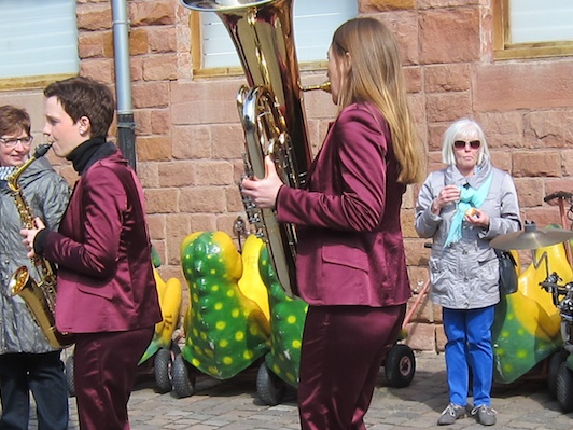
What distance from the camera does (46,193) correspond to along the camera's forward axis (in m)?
6.61

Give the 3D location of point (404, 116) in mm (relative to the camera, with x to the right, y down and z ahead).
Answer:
(390, -325, 4522)

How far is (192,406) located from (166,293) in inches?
41.1

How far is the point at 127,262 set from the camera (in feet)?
16.4

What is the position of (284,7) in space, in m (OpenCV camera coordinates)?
(-0.01, -0.70, 4.57)

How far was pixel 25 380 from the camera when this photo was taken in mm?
6837

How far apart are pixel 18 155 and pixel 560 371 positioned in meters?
3.23

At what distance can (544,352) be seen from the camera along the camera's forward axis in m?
7.83

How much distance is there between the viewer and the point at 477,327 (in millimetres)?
7478

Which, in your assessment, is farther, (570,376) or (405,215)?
(405,215)

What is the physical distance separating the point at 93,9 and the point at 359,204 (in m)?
6.93

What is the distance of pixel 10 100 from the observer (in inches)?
450

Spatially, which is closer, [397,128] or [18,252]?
[397,128]

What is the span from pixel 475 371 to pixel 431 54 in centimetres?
284

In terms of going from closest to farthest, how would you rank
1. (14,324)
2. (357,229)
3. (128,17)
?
1. (357,229)
2. (14,324)
3. (128,17)

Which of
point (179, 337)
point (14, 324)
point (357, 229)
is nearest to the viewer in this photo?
point (357, 229)

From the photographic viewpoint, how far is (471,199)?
7.54m

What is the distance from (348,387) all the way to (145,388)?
4672mm

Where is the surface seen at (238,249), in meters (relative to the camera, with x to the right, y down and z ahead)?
(-0.33, 0.23, 9.26)

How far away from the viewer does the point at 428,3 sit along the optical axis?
31.3ft

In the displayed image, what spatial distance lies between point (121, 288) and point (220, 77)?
19.0 feet

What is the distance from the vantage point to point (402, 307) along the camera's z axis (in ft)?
15.0

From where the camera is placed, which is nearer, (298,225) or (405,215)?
(298,225)
